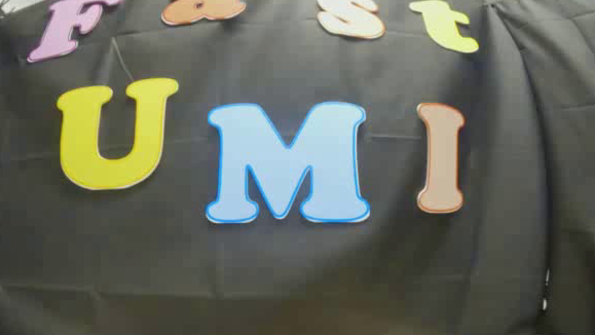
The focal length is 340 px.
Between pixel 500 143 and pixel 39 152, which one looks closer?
pixel 39 152

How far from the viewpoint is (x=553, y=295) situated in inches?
30.38

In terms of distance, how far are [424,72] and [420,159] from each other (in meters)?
0.330

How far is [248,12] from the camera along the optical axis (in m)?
0.913

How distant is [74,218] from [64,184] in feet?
0.381

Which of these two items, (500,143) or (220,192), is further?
(500,143)

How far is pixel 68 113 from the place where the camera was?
774mm

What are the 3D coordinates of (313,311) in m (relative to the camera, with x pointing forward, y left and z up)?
(0.718, -0.044, -0.389)

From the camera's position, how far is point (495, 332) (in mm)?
756

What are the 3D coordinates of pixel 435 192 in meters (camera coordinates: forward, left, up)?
(0.855, -0.379, -0.060)

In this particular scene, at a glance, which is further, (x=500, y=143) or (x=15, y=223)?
(x=500, y=143)

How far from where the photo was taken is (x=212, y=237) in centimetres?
75.0

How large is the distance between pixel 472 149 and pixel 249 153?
26.18 inches

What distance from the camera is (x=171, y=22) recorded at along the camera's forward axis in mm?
845

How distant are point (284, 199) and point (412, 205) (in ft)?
1.129

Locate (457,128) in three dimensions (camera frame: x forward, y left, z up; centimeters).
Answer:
(93.3, -48.7, 16.2)

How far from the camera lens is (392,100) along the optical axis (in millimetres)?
909

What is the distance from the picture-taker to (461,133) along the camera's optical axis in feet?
3.070

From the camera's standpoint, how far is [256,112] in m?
0.854

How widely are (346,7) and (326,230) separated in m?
0.797

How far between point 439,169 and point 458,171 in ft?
0.249
